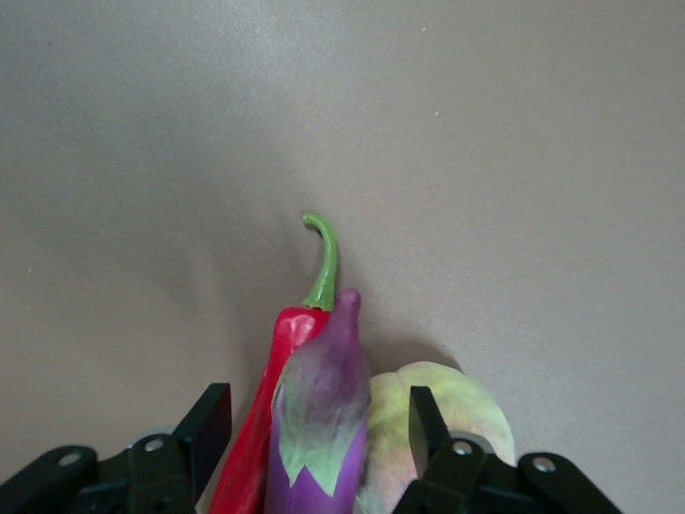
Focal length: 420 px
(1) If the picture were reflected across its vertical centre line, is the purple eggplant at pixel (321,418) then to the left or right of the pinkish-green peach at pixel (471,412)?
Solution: right
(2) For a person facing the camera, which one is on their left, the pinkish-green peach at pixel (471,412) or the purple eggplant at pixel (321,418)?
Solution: the pinkish-green peach
